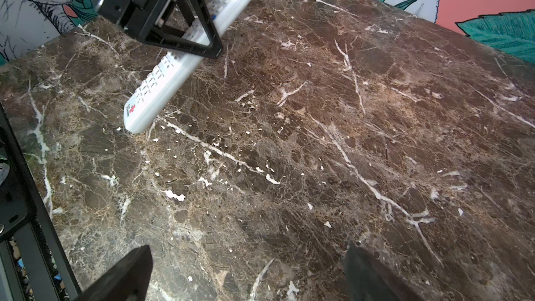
> What horizontal-and-vertical displacement aligns the gripper with the remote control?
7.7 centimetres left, 4.7 centimetres up
> How far must I push the gripper forward so the fingertips line up with the remote control?
15.0 centimetres
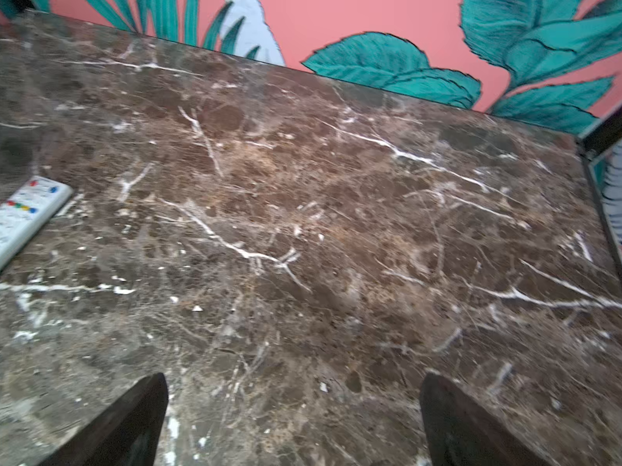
> How far must I push the gripper forward so the fingertips line up with the remote control?
23.8 centimetres
